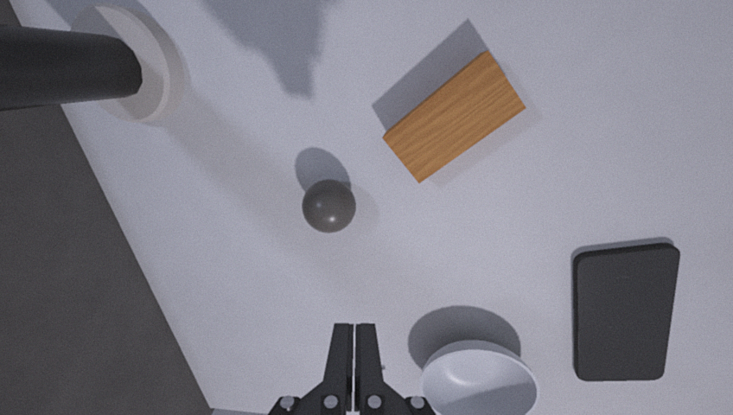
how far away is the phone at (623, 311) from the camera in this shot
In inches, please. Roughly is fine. I'd say 11 inches.
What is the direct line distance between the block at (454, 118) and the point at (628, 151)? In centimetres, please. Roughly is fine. approx 14 centimetres
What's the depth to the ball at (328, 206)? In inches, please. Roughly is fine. It's roughly 9 inches from the lens.
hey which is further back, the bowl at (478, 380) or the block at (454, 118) The bowl is further.
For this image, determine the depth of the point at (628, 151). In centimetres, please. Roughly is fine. Looks like 23 centimetres.
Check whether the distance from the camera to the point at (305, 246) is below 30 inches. Yes.
